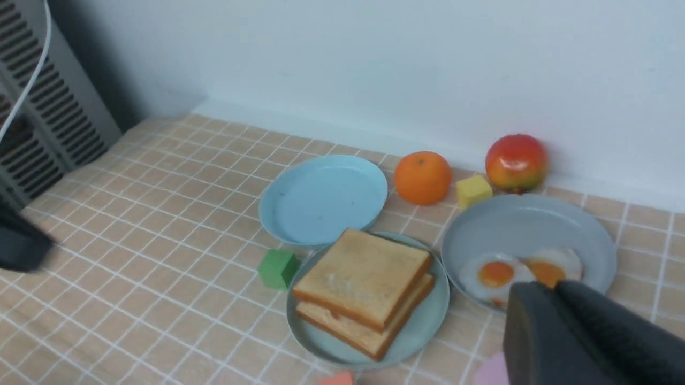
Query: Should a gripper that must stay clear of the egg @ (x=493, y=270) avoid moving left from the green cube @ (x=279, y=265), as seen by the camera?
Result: No.
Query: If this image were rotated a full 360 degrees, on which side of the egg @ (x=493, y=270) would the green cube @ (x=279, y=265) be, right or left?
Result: Left.
